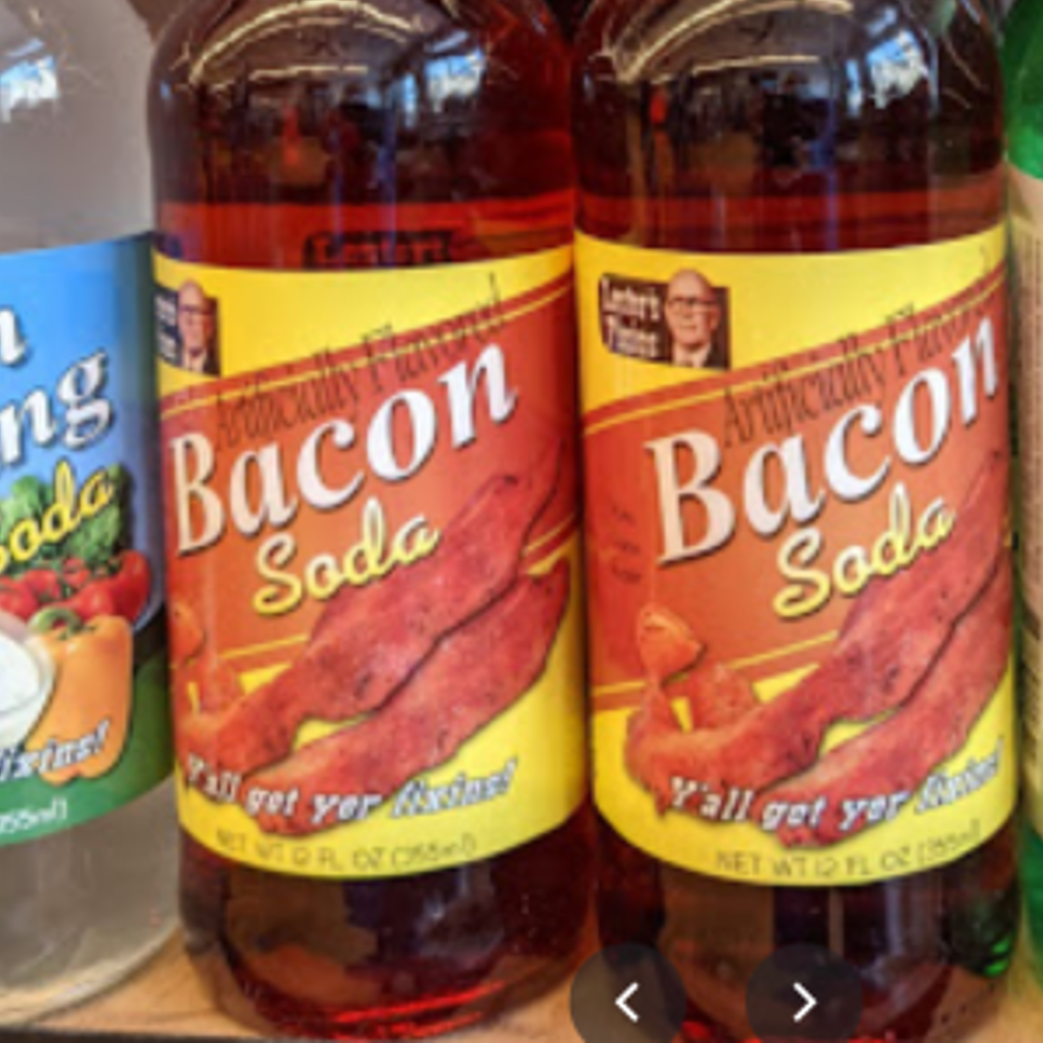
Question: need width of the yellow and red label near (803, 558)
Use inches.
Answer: About 2.1 inches.

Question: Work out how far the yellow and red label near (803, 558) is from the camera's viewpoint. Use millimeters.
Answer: About 369 millimeters.

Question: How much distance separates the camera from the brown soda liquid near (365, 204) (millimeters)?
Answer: About 381 millimeters.

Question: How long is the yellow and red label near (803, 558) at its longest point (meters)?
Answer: About 0.080 meters.

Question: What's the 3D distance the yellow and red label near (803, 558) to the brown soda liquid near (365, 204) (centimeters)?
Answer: About 7.3 centimeters.

